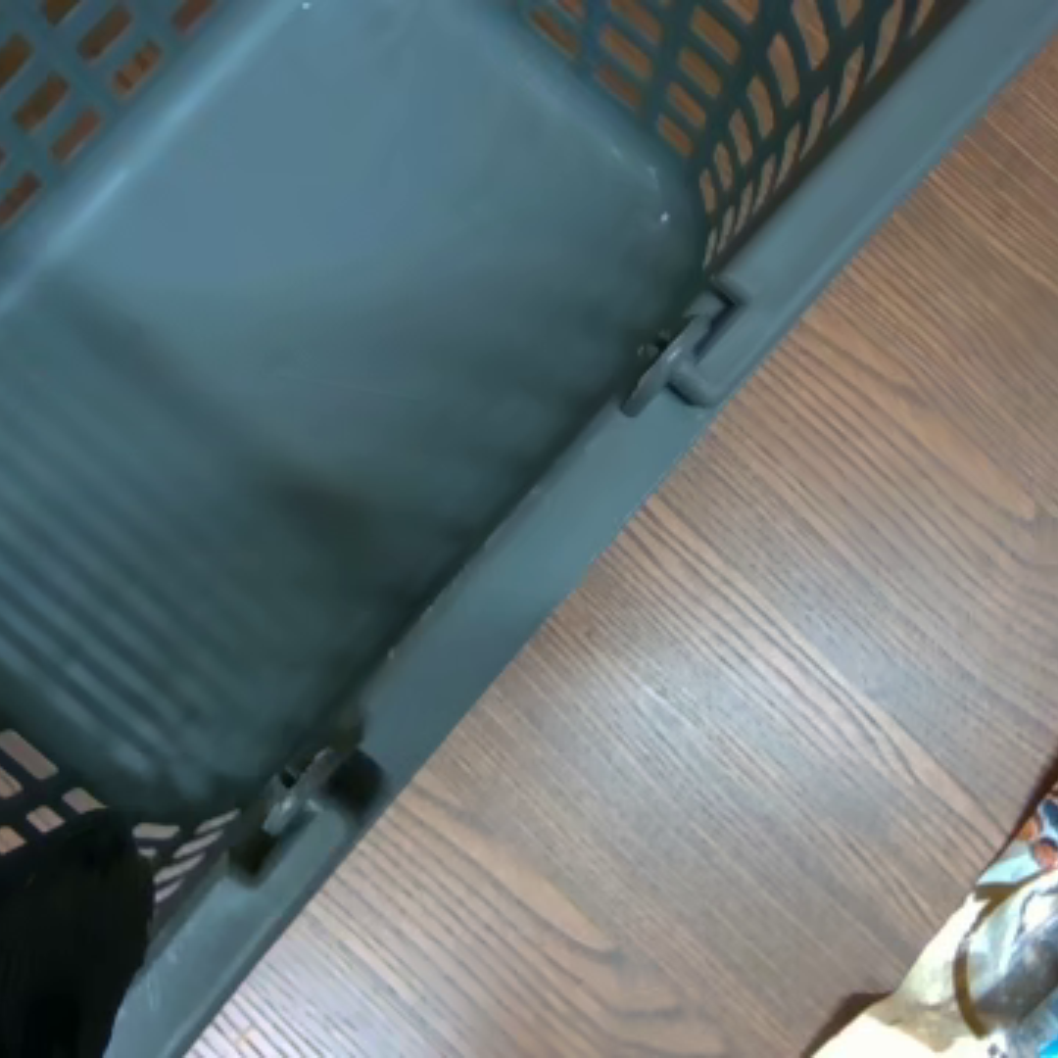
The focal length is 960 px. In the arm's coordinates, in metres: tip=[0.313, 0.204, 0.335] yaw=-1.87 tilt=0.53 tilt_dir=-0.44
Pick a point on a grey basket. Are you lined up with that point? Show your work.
Grey basket: at (230, 312)
Spot straight below the gripper: (549, 658)
Gap right in the picture: about -0.137 m
Gap up in the picture: about 0.144 m
Picture right, in the arm's axes = (cos(yaw), sin(yaw)) = (cos(-1.87), sin(-1.87)) = (-0.295, -0.956)
Picture up, in the arm's axes = (-sin(yaw), cos(yaw)) = (0.956, -0.295)
Move = gap right * picture right + gap up * picture up = -0.137 * (-0.295, -0.956) + 0.144 * (0.956, -0.295) = (0.178, 0.088) m
New position = tip + move = (0.313, 0.204) + (0.178, 0.088) = (0.491, 0.292) m
Length of the move = sqrt(0.178^2 + 0.088^2) = 0.199 m
Lined up (within 0.02 m)? 0.199 >= 0.02, so no
